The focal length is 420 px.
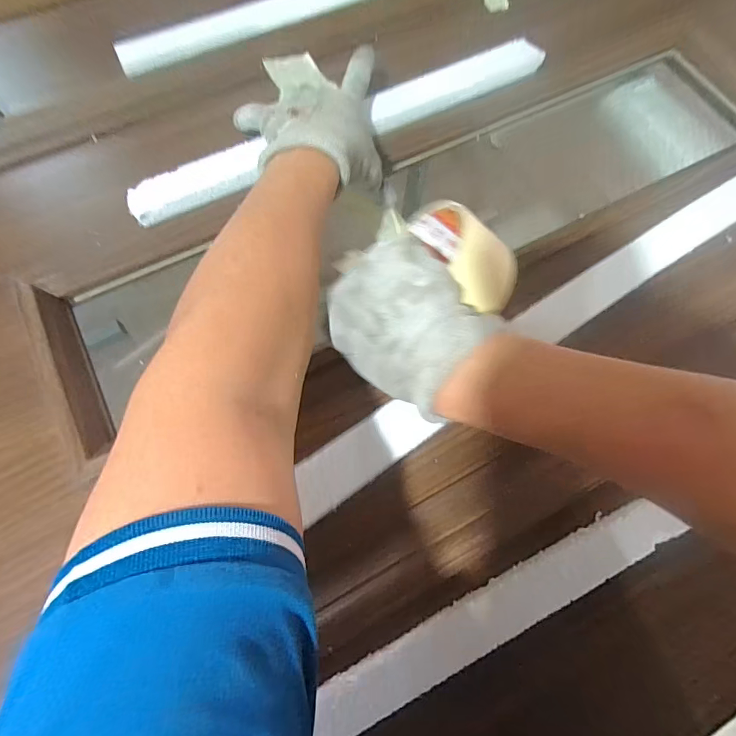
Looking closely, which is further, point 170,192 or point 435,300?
point 170,192

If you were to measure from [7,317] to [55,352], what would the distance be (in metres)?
0.048

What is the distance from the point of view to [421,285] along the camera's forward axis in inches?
8.92

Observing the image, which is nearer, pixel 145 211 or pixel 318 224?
pixel 318 224

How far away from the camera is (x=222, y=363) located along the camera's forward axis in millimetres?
173

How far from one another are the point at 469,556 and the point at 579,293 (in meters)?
0.212

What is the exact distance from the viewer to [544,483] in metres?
0.295

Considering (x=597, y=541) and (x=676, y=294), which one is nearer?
(x=597, y=541)

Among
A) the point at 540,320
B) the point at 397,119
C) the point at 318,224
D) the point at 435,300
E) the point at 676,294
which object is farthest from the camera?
the point at 397,119

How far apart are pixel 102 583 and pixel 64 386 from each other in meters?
0.246

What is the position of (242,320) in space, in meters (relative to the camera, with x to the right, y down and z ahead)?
(-0.055, -0.021, 0.184)

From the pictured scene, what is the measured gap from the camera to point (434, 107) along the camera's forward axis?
0.407 metres

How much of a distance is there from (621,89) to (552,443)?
512 millimetres

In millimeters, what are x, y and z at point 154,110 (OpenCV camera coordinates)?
(-216, -261, 427)

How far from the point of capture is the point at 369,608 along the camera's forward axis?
26.7cm

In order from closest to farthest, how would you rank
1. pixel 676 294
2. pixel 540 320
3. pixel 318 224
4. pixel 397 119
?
pixel 318 224
pixel 540 320
pixel 676 294
pixel 397 119

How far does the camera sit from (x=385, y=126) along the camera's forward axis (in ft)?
1.302

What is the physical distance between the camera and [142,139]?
427 mm

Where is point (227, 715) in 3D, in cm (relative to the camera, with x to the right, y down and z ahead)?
(-3.9, 9.6, 11.7)

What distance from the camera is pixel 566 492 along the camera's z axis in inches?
11.58

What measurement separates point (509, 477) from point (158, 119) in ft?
1.560

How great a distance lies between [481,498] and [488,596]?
60mm

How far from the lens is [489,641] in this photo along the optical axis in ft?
0.836
